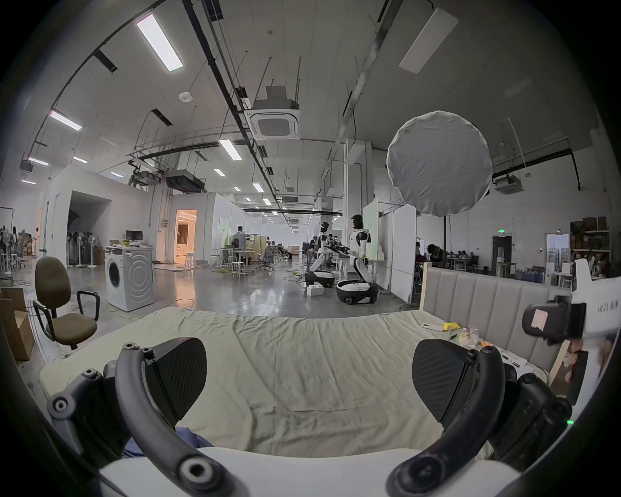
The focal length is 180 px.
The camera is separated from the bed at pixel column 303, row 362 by 66.4 centimeters.
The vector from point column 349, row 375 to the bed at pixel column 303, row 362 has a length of 19.6 centimeters.
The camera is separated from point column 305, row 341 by 85.5 centimeters.
